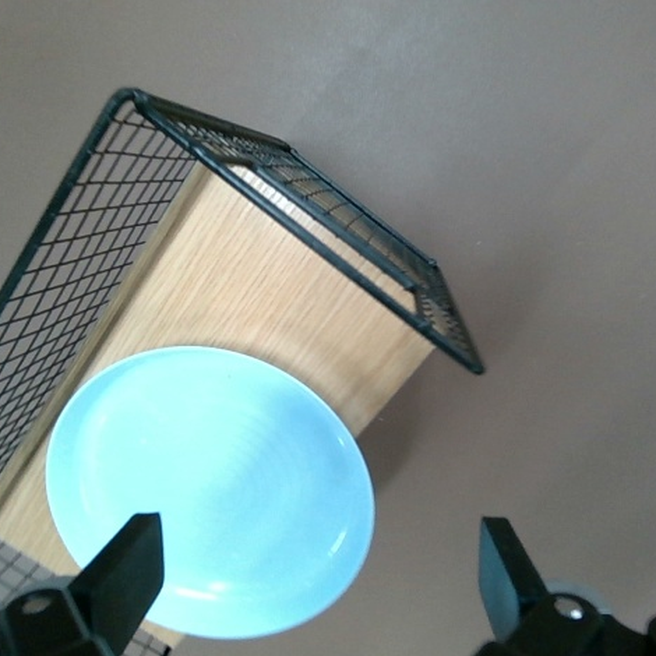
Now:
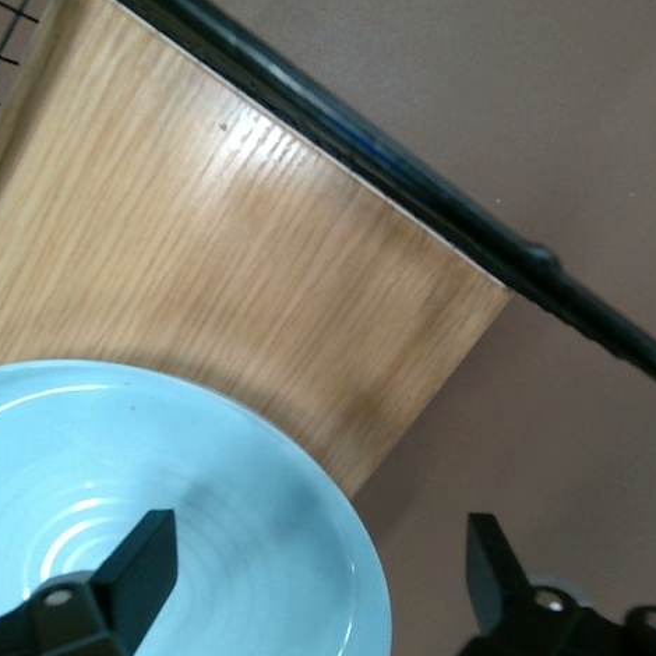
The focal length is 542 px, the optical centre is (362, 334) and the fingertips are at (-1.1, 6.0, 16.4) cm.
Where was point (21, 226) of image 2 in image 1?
[175, 268]
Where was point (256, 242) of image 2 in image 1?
[307, 284]
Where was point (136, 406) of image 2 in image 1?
[231, 375]
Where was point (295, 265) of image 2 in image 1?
[328, 300]
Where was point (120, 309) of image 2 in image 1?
[226, 318]
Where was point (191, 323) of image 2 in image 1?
[266, 329]
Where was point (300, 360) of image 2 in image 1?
[329, 354]
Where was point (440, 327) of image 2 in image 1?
[411, 340]
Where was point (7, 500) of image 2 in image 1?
[154, 426]
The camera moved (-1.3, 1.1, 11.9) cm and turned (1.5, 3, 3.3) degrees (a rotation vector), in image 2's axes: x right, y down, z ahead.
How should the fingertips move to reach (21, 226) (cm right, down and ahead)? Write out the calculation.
Match in image 1: (175, 268)
Lens distortion: small
Corrected for the turn = (175, 268) rotated by (-1.5, -3, -3.3) degrees = (140, 293)
Disparity in x = 140 - 21 = 119 px
Pixels from centre = 140 - 362 = -222 px
Depth = (focal length × move right - pixels from centre × move ahead) / disparity = (542 × (-1.3) - (-222) × 11.9) / 119 = (-704.6 - (-2641.8)) / 119 = 1937.2 / 119 = 16.3 cm
Right of the camera ≈ -10.4 cm
Down from the camera ≈ -3.3 cm
Offset = (right, down, depth) - fingertips = (-10.4, -3.3, 16.3) - (-1.1, 6.0, 16.4) = (-9.3, -9.3, -0.1) cm
Would the fingertips close on that exact spot? no
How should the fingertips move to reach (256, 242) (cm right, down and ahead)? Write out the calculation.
Match in image 1: (307, 284)
Lens distortion: small
Corrected for the turn = (307, 284) rotated by (-1.5, -3, -3.3) degrees = (276, 302)
Disparity in y = 302 - 242 = 60 px
Pixels from centre = 302 - 334 = -32 px
Depth = (focal length × move down - pixels from centre × move ahead) / disparity = (542 × 1.1 - (-32) × 11.9) / 60 = (596.2 - (-380.8)) / 60 = 977 / 60 = 16.3 cm
Right of the camera = (x - centre x) × depth / focal length = (256 - 362) × 16.3 / 542 = -3.2 cm
Down from the camera = (y - centre y) × depth / focal length = (242 - 334) × 16.3 / 542 = -2.8 cm
Offset = (right, down, depth) - fingertips = (-3.2, -2.8, 16.3) - (-1.1, 6.0, 16.4) = (-2.1, -8.8, -0.1) cm
Would the fingertips close on that exact spot? no
